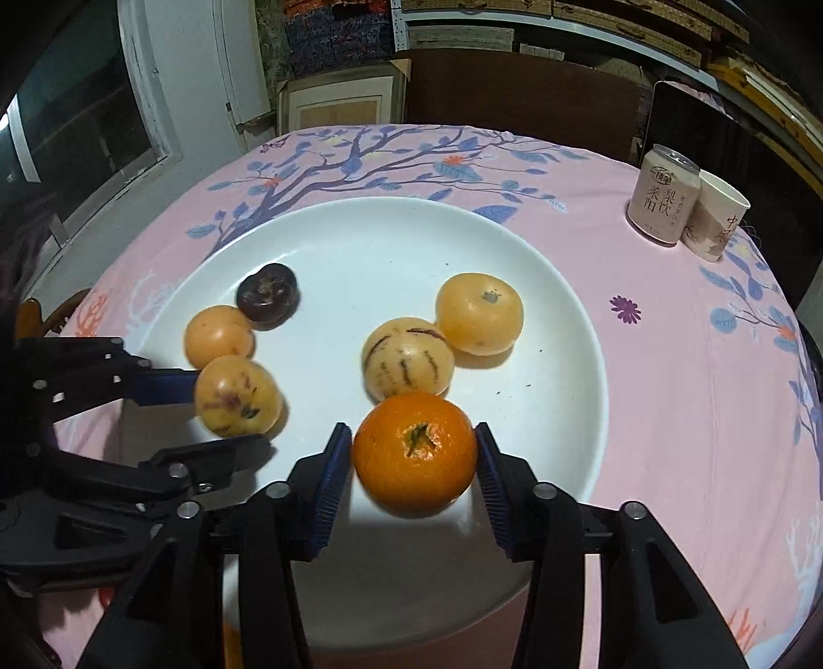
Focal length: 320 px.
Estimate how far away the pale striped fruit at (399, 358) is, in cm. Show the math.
Physical span ≈ 3.9 cm
Edge pixels: (361, 363), (452, 352)
Span in the image = √((452 − 361)² + (363 − 352)²) = 92 px
Depth = focal length × physical span ÷ span in the image = 320 × 3.9 ÷ 92 = 13.6 cm
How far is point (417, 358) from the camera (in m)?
0.126
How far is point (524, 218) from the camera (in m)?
0.248
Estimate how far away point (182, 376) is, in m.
0.127
